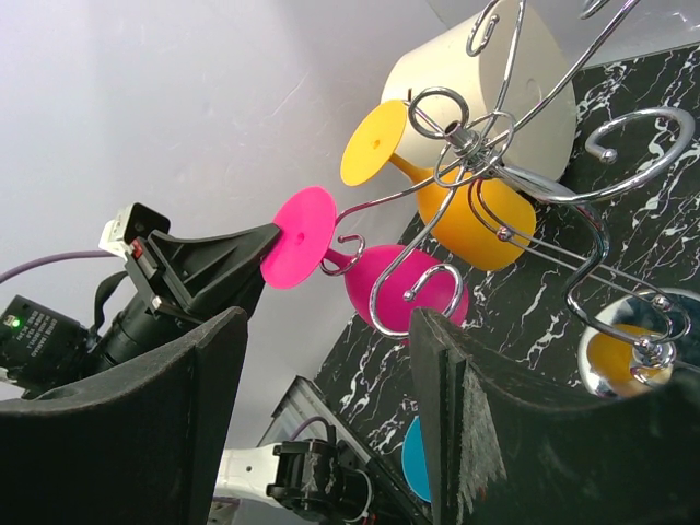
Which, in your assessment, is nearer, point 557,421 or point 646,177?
point 557,421

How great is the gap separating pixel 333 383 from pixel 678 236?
1.816 feet

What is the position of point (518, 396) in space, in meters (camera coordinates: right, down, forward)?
(0.027, 0.021, 0.069)

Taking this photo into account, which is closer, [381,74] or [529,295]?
[529,295]

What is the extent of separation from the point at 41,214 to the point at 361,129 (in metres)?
0.53

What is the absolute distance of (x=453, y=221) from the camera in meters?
0.36

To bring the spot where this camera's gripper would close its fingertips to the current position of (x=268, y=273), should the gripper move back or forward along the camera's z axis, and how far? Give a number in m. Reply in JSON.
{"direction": "forward", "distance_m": 0.147}

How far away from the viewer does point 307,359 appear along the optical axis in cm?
85.0

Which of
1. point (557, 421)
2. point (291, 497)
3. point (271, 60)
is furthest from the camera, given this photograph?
point (271, 60)

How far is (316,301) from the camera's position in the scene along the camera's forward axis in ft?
2.74

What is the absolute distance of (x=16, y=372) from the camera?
28.5cm

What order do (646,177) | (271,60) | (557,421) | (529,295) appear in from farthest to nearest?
(271,60)
(529,295)
(646,177)
(557,421)

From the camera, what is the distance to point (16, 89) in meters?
0.57

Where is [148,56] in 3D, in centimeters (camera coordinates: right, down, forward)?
(-29.9, -31.0, 62.9)

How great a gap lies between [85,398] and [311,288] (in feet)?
2.48

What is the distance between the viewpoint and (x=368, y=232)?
2.779ft

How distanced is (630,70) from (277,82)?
54.6cm

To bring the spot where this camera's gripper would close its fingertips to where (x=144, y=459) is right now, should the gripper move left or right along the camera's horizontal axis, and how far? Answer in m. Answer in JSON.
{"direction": "left", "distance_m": 0.026}

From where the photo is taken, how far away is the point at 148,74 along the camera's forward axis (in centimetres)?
63.4

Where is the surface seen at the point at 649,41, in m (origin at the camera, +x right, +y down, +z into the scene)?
(0.437, -0.331, 0.624)

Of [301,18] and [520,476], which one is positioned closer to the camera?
[520,476]

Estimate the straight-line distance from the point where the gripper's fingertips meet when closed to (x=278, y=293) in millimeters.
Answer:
662

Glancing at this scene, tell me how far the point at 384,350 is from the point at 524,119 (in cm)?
53.6

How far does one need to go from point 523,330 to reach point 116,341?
45.2 cm

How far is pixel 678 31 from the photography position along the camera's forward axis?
23.35 inches

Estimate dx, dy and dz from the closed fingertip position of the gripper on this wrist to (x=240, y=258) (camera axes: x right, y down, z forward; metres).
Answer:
(-0.072, -0.022, 0.161)

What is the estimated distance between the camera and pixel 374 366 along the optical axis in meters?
0.71
